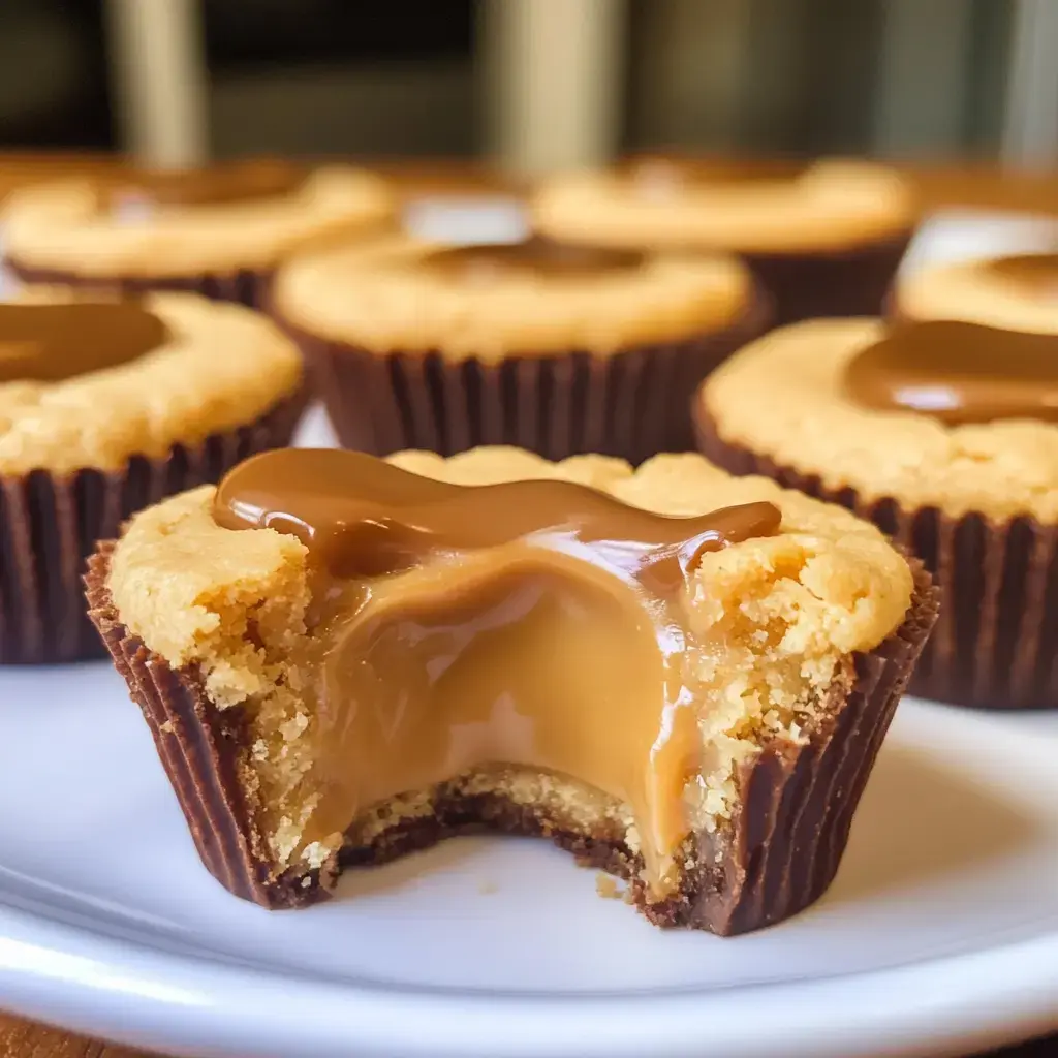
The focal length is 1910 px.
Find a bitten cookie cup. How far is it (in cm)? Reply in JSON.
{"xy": [741, 671], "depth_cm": 11.0}
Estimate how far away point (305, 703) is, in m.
0.114
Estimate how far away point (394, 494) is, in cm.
11.6
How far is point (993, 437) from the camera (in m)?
0.134
